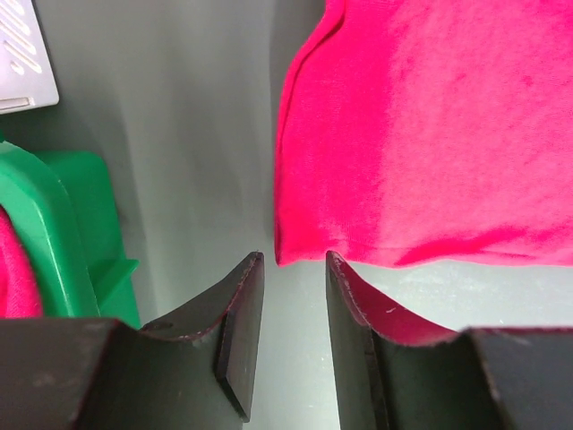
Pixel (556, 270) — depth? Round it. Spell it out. seventeen centimetres
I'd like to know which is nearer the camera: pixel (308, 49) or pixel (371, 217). pixel (308, 49)
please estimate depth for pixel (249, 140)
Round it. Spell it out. fifteen centimetres
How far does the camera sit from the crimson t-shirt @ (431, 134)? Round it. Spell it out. fourteen centimetres
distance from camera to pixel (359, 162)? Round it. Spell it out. fifteen centimetres
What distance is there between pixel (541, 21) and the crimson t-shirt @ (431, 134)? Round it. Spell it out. five centimetres
